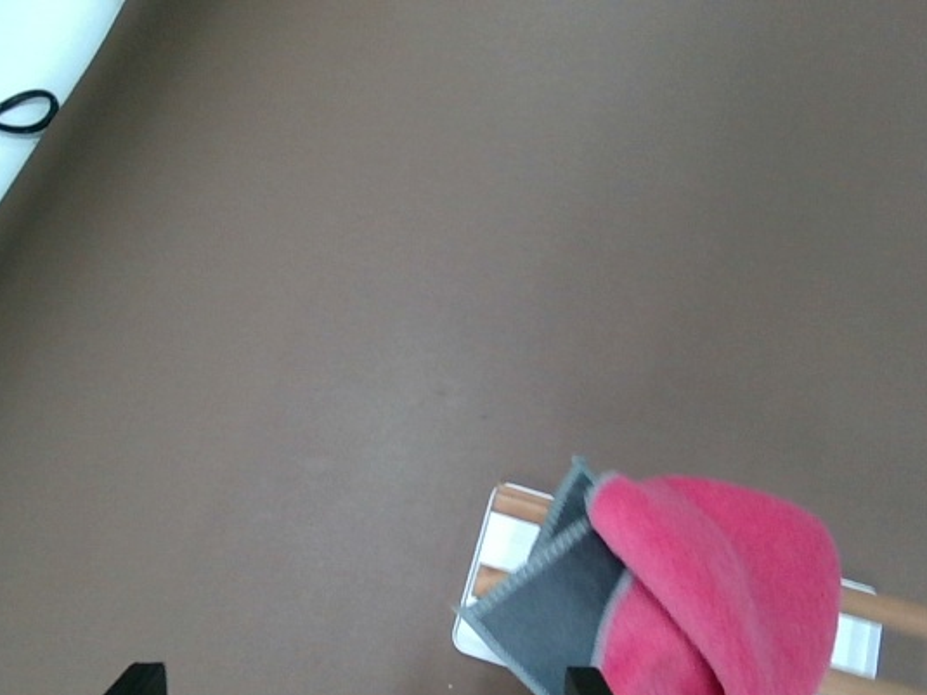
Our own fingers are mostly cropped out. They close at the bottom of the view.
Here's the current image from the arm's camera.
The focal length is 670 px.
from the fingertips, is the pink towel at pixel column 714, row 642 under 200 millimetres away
Yes.
